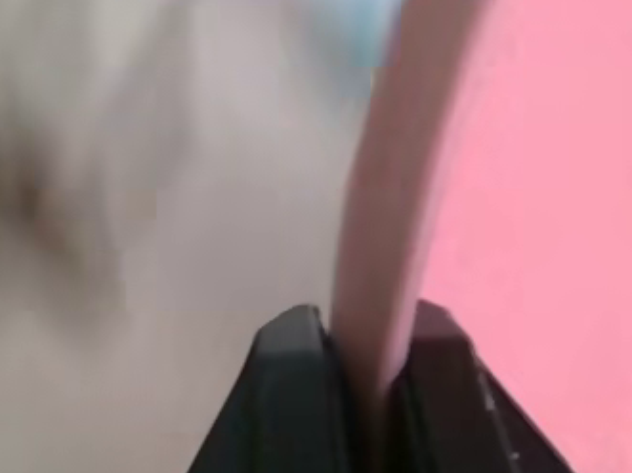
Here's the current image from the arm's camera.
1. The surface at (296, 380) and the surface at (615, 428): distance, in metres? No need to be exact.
approximately 0.13 m
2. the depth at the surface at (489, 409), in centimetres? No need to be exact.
approximately 7 cm
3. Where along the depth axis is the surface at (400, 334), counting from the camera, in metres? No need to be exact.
approximately 0.07 m
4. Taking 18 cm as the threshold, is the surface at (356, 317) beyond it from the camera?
no
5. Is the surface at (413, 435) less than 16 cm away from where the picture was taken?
yes
